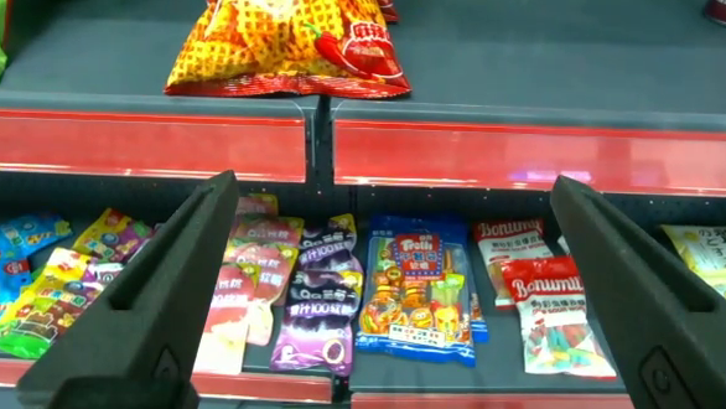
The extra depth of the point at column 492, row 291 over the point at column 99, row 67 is 0.344 metres.
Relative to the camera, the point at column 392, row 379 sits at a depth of 0.526 metres.
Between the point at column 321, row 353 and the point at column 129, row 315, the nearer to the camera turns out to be the point at column 129, row 315.
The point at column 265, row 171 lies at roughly 0.245 metres from the camera.
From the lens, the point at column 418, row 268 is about 0.610 metres away.
